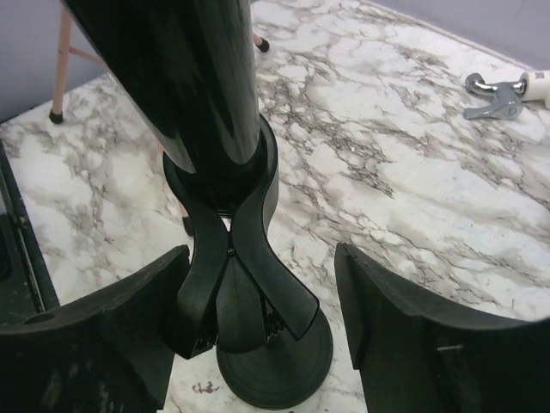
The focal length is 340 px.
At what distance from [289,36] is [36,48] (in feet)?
1.489

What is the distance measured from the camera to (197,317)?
0.120m

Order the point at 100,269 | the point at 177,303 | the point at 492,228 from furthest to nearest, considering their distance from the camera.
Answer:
the point at 100,269, the point at 492,228, the point at 177,303

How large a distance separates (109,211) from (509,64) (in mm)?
632

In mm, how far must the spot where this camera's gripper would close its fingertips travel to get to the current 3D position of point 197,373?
227

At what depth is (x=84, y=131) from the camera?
1.787 feet

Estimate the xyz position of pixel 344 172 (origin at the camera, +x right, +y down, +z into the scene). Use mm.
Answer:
(85, -47, 433)

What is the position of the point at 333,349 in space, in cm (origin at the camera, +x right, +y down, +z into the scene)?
(5.1, 12.9, 30.8)

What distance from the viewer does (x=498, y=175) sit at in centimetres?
40.3

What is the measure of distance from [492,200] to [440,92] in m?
0.199

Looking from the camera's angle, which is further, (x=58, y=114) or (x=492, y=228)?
(x=58, y=114)

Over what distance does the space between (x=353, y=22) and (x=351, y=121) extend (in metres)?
0.279

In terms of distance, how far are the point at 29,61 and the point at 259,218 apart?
68.6cm

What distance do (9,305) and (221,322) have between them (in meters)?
0.391

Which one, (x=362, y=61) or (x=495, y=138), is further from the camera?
(x=362, y=61)

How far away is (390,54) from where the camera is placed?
566 mm

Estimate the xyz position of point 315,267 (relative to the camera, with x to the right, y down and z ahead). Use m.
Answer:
(0.041, 0.063, 0.364)

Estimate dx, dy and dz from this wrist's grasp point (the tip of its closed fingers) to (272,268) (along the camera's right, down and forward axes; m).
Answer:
(0.004, 0.003, -0.022)

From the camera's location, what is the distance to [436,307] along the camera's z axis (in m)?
0.078

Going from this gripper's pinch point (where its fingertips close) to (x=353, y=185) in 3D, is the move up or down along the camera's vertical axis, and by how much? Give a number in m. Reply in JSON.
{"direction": "up", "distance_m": 0.049}

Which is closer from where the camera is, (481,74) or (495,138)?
(495,138)

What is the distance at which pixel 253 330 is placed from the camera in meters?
0.119

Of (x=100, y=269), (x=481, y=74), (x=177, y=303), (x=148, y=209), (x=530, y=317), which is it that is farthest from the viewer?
(x=481, y=74)

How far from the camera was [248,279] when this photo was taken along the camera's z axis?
126 millimetres

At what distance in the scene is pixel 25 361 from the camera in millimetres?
54

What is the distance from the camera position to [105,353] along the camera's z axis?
0.078 meters

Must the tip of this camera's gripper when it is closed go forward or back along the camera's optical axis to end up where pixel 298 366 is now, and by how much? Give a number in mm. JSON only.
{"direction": "forward", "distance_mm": 153}
